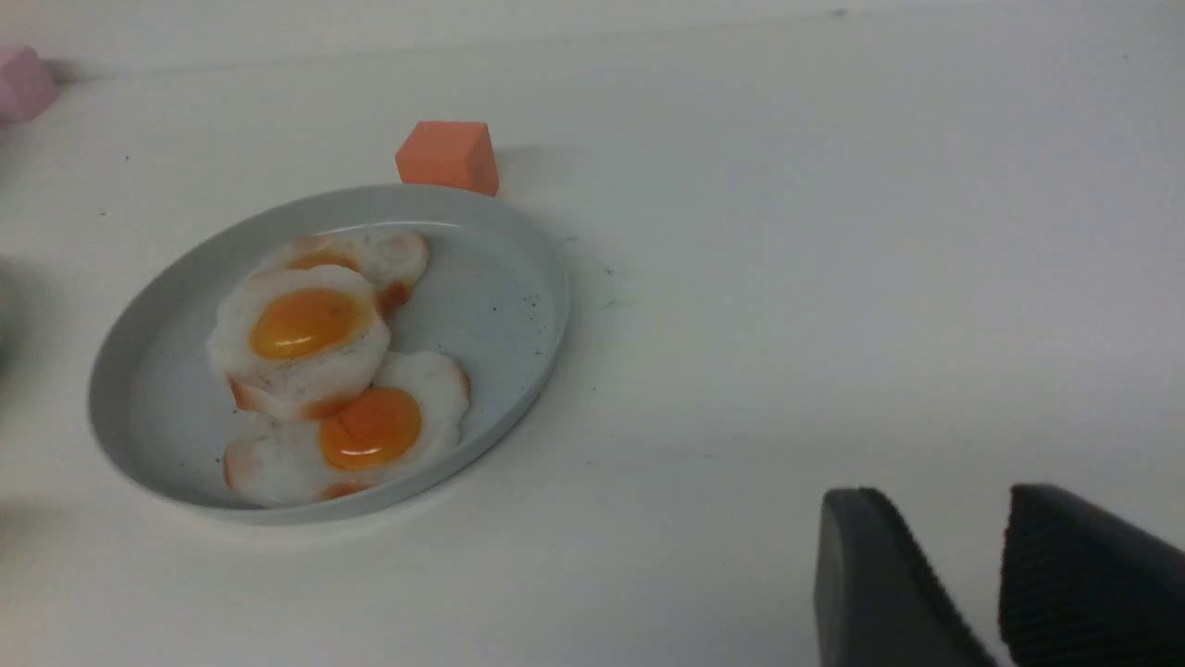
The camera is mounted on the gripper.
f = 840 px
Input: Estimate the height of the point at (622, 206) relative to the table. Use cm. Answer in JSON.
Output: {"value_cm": 0.0}
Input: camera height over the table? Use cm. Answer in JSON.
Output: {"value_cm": 23.3}
